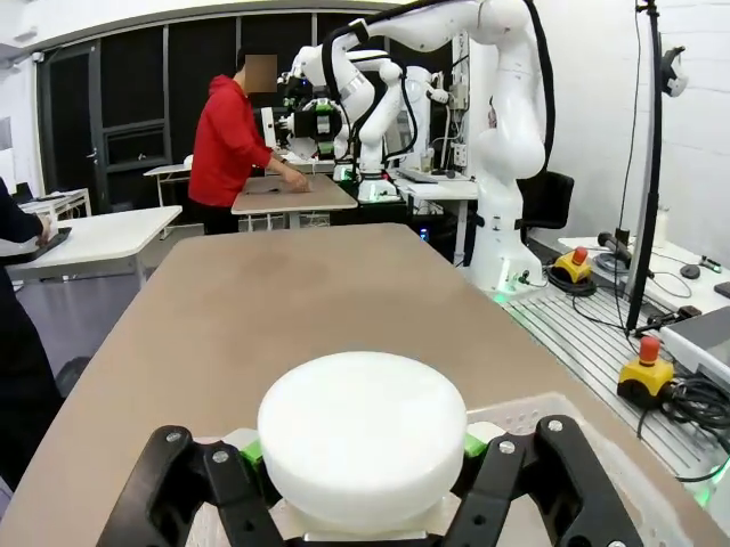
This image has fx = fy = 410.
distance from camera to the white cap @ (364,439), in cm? Approx. 9.7 cm
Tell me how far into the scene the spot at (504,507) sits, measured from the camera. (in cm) Approx. 8.1 cm
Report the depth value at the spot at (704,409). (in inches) Approx. 18.0 in
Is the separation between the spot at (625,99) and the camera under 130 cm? No
